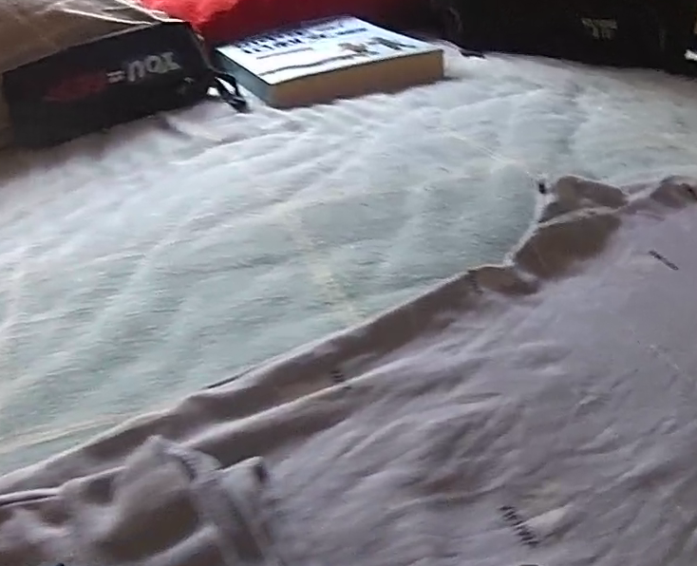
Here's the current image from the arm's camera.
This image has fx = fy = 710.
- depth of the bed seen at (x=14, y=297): 36 centimeters
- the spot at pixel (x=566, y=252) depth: 35 centimeters
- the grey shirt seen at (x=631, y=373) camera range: 26 centimeters
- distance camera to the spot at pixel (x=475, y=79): 68 centimeters
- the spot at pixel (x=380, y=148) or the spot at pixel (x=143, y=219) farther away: the spot at pixel (x=380, y=148)
